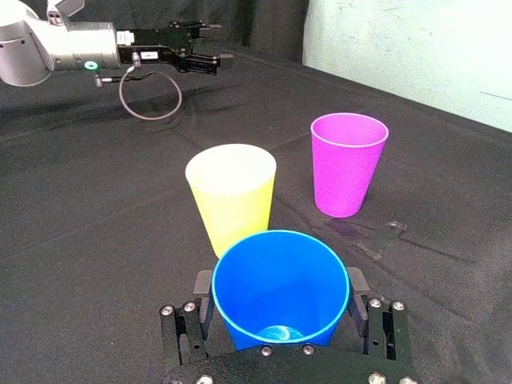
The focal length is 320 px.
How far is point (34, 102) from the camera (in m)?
0.561
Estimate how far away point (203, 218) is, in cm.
23.2
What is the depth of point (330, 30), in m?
0.927
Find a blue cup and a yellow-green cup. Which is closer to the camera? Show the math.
Blue cup: pixel (280, 283), depth ≈ 18.9 cm
Yellow-green cup: pixel (230, 176), depth ≈ 24.1 cm
Depths: 18.9 < 24.1
Closer: blue cup
